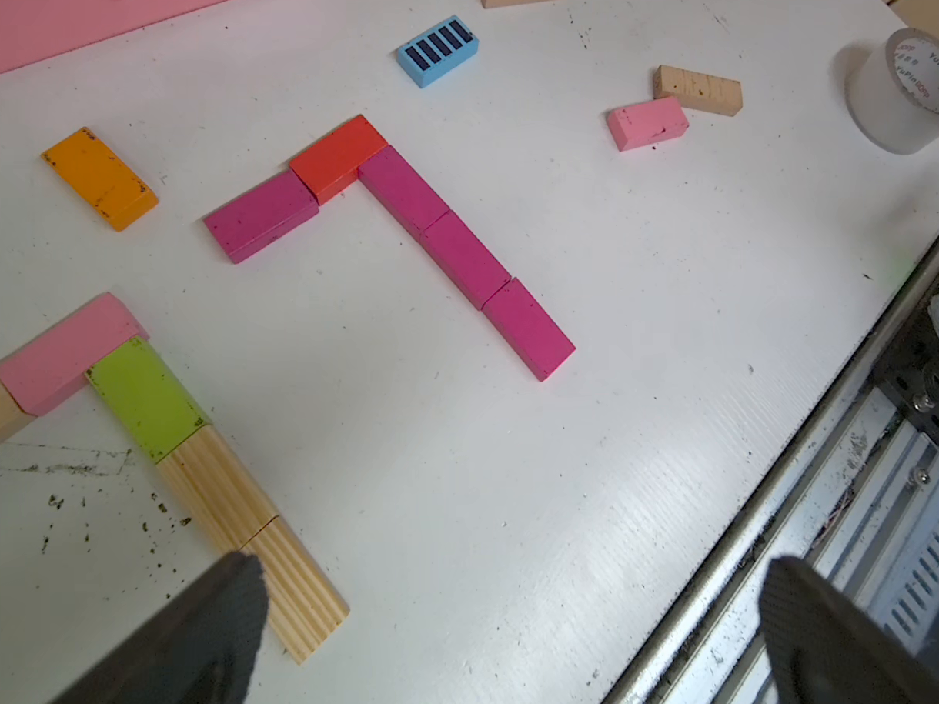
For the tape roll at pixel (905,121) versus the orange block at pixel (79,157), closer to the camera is the orange block.
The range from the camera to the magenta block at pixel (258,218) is 31.2 centimeters.
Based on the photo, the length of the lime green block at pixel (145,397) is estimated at 5.9 centimeters.
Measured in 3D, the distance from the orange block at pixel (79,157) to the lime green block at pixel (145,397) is 14.3 centimeters.
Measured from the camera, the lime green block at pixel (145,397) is 26.8 centimeters away.
